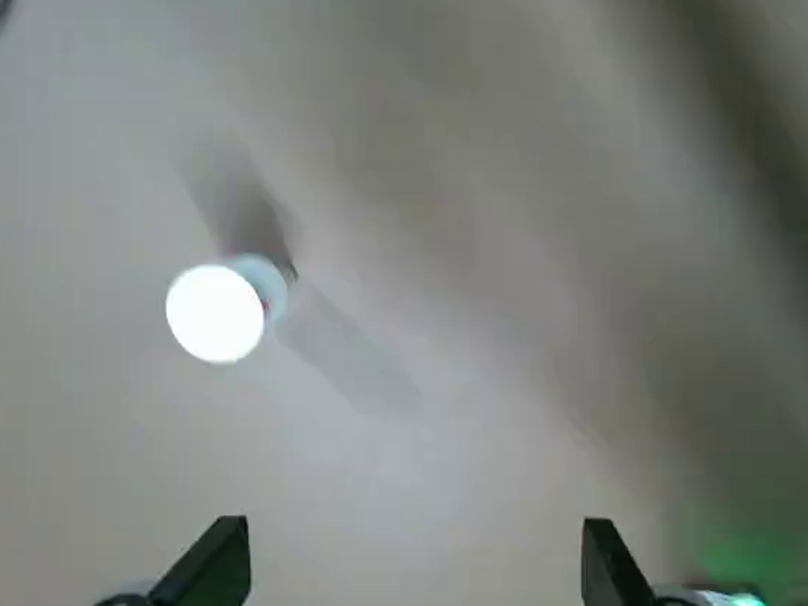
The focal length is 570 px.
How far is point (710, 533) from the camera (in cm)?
66.4
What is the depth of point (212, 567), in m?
0.12
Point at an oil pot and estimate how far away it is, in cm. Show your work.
Location: (216, 313)
Opposite edges: (217, 263), (240, 358)
Size in pixels = sqrt((240 - 217)**2 + (358 - 263)**2) = 98 px
Actual size ~ 6.3 cm
Depth = focal length * actual size / size in pixels = 570 * 6.3 / 98 = 36.6 cm
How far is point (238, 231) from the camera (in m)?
0.52
